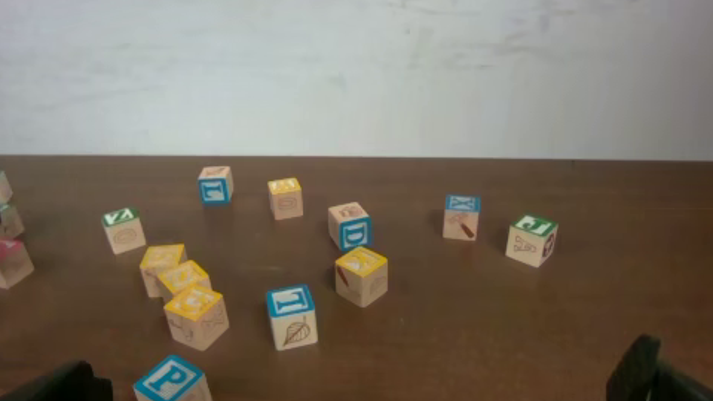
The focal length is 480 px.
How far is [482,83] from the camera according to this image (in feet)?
1.882

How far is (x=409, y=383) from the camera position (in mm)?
304

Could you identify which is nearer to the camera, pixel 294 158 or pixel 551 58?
pixel 551 58

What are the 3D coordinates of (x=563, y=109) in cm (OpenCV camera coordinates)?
(24.3, -10.7, 58.0)

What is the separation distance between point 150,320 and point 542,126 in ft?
1.580

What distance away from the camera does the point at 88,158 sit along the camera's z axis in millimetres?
658

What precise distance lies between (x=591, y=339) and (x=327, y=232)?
0.790ft

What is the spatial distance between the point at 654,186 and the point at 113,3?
2.139 ft

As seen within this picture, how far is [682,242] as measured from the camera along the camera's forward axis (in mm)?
437

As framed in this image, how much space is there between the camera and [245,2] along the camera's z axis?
55.2cm

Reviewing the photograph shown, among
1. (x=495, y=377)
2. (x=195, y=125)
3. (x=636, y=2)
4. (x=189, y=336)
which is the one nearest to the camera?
(x=495, y=377)

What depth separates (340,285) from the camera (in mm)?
377

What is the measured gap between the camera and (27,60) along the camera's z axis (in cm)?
61.0

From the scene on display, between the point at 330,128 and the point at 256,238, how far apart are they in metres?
0.213

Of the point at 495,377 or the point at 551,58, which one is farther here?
the point at 551,58

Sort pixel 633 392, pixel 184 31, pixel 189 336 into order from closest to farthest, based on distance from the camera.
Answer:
pixel 633 392
pixel 189 336
pixel 184 31

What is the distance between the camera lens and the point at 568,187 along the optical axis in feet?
1.771

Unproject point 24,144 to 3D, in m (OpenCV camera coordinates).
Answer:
(-0.480, -0.081, 0.672)

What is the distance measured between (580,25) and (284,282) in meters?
0.419

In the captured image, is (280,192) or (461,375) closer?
(461,375)

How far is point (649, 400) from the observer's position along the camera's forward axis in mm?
83

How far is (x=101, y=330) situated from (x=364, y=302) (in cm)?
20.0

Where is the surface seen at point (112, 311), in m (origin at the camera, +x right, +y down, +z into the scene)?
(-0.194, 0.088, 0.371)
